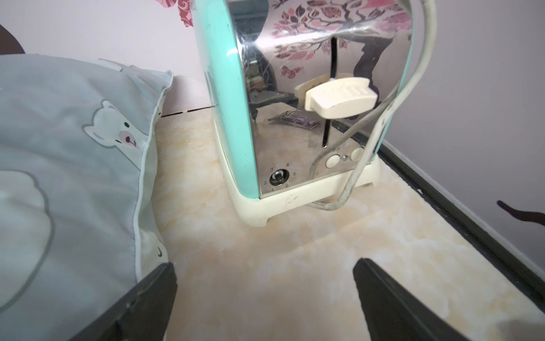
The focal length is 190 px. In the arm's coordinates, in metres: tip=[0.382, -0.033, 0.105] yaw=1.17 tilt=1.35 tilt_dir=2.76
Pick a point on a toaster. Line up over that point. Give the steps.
Toaster: pixel (224, 103)
Where the gripper would land: (277, 330)
Error right in the image ≈ -0.027 m
Error up in the image ≈ 0.084 m
Image right, in the arm's axes = (cos(yaw), sin(yaw)) = (cos(1.17), sin(1.17)) = (0.390, 0.921)
Image up, in the arm's axes = (-sin(yaw), cos(yaw)) = (-0.921, 0.390)
Move = error right · image right + error up · image up = -0.027 · (0.390, 0.921) + 0.084 · (-0.921, 0.390) = (-0.088, 0.008) m
Goal = tip + move = (0.382, -0.033) + (-0.088, 0.008) = (0.294, -0.025) m
Distance to move = √((-0.088)² + 0.008²) = 0.088 m
Lined up to begin with (within 0.02 m)? 0.088 ≥ 0.02, so no
